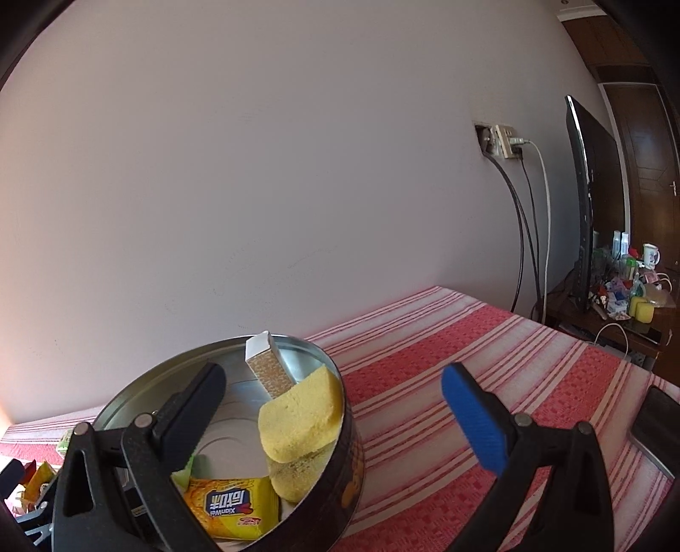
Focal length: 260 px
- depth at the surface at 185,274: 0.304 meters
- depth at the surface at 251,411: 0.237 meters
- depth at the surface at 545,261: 0.567 meters
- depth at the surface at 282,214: 0.329 meters
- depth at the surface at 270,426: 0.152 meters
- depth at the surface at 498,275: 0.497 meters
